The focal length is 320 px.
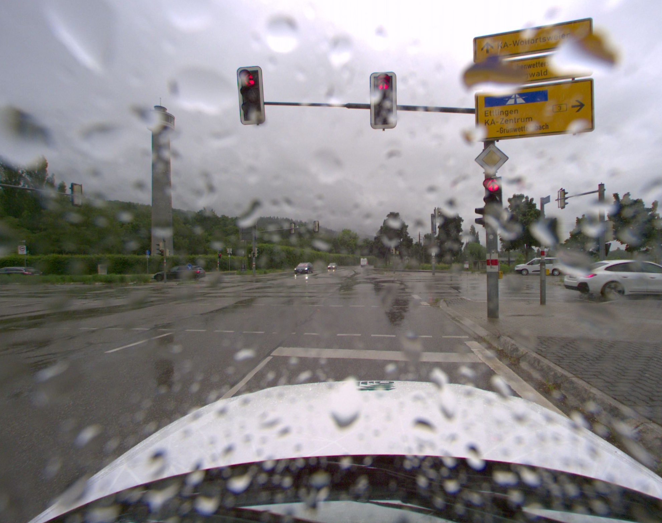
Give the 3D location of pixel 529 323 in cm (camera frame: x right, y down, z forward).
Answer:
(444, 136, 677)

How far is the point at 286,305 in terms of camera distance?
37.3 feet

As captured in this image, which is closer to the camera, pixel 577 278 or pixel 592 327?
pixel 592 327

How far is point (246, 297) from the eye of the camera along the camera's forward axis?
14.0m

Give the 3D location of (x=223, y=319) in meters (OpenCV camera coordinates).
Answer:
(-2.71, 1.47, 8.67)

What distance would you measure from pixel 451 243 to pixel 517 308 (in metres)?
37.4

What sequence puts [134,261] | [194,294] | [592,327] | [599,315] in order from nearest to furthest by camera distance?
[592,327] → [599,315] → [194,294] → [134,261]

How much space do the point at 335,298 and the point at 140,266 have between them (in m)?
43.4

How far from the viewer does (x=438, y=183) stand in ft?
26.8

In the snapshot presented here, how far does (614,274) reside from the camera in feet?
35.4

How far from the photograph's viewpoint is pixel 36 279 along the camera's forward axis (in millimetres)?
30252

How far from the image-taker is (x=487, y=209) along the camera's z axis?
24.8ft

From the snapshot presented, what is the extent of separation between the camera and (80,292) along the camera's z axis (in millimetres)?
28999

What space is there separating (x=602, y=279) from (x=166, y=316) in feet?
47.9

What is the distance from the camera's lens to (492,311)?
7500 millimetres

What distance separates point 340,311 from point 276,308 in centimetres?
228

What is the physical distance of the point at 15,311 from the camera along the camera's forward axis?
12.3 meters

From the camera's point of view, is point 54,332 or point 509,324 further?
point 54,332

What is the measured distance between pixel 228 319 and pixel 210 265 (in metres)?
46.4

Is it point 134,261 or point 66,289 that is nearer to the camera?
point 66,289

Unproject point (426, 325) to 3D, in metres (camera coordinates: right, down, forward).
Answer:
(2.21, 1.43, 7.15)

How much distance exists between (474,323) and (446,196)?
10.8 feet

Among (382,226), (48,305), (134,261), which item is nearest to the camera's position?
(48,305)
